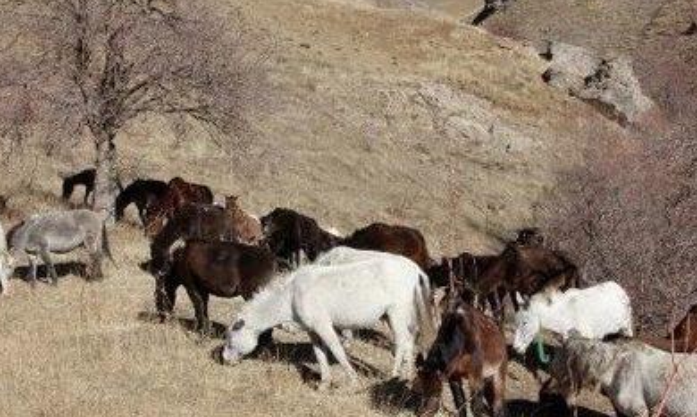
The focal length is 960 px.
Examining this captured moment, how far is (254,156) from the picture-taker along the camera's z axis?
27.6 meters

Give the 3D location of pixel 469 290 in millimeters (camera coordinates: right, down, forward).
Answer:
(2053, 1401, 16518)

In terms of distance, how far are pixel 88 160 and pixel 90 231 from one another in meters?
15.7

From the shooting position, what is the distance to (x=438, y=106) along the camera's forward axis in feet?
152

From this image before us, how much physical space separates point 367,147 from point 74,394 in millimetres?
30492

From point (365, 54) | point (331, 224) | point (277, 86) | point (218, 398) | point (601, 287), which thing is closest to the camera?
point (218, 398)

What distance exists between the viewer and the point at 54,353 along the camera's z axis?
1264 centimetres

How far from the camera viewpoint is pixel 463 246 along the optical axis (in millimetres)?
32096

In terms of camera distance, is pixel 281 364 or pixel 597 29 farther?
pixel 597 29

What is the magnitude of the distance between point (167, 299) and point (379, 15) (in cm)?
4793

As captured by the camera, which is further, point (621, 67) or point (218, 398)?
point (621, 67)

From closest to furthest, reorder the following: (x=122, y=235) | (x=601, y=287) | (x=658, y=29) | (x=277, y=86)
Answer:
1. (x=601, y=287)
2. (x=122, y=235)
3. (x=277, y=86)
4. (x=658, y=29)

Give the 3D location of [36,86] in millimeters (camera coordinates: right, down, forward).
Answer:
(-7106, -2769, 21458)

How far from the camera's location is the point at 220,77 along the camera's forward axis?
886 inches

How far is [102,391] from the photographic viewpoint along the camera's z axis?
11012mm

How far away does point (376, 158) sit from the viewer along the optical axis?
39760 millimetres

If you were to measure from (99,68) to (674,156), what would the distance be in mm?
13836

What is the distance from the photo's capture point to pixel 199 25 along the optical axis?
73.8 ft

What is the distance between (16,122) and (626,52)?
54.2 m

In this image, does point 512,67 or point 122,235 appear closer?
point 122,235

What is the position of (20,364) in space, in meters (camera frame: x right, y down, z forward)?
(-4.11, 1.95, 11.87)

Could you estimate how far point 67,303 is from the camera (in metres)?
15.7

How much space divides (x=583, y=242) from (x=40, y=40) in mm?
15343
